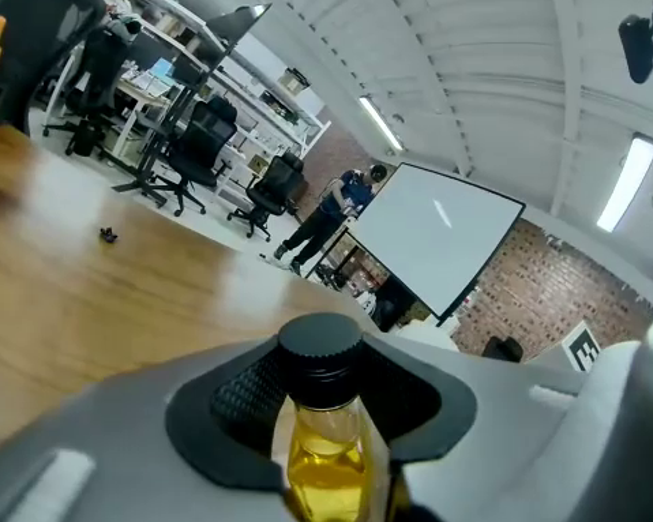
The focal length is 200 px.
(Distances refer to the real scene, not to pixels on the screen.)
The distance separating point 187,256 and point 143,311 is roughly 0.14 m.
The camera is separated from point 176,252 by 0.29 m.
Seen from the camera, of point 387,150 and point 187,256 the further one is point 387,150.
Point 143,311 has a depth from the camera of 0.18 m.
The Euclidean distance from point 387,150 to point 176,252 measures 5.12 m.
